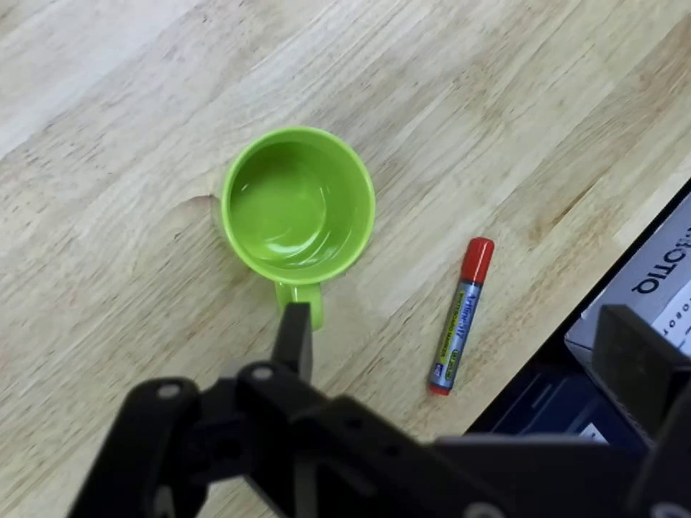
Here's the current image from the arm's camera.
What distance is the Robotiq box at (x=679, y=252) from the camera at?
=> about 73.6 cm
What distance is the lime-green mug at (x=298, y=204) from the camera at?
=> about 37.5 cm
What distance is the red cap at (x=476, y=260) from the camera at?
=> about 41.5 cm
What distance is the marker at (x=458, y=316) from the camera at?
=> about 41.2 cm
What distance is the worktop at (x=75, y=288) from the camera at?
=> about 34.4 cm
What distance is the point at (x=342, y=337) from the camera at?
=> about 40.3 cm
